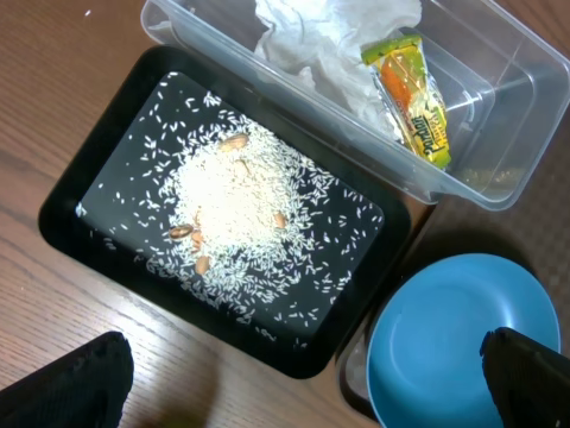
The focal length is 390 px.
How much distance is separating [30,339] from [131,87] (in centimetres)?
23.9

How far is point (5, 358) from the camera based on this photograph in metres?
0.35

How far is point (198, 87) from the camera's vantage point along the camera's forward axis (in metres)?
0.35

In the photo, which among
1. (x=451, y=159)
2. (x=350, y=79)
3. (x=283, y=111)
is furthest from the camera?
(x=451, y=159)

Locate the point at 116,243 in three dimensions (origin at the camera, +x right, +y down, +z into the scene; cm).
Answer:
(-14.9, 2.6, 35.0)

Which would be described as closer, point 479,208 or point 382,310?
point 382,310

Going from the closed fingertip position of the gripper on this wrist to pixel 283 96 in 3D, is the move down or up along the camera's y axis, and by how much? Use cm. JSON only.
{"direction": "up", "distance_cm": 13.2}

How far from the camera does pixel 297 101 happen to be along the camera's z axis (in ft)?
1.02

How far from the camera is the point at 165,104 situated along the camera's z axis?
13.62 inches

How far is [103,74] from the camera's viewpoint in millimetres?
341

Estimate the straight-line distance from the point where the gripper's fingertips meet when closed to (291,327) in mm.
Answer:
290

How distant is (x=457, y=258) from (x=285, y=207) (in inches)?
6.90

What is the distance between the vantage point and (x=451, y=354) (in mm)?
398

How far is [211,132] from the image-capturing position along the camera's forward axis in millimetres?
353

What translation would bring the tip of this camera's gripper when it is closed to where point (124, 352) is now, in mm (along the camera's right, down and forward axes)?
(-43, 0, 0)

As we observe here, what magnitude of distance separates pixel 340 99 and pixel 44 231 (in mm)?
271

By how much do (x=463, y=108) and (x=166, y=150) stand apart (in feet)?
0.96

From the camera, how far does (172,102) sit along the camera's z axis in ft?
1.14

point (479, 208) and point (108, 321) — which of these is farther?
point (479, 208)

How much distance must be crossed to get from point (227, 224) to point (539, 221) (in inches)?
13.18

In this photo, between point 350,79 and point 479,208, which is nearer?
point 350,79

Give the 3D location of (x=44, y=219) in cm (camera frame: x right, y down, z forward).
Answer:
(-19.9, 0.4, 32.8)

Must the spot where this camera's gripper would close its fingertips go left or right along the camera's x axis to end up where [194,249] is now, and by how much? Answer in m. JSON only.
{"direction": "left", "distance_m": 0.087}

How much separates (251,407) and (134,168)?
0.25 m

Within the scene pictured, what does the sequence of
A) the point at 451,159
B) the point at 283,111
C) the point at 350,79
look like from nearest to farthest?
the point at 350,79, the point at 283,111, the point at 451,159

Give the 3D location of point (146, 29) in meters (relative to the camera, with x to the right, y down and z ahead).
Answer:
(-0.120, -0.160, 0.339)

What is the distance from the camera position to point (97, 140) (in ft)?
1.10
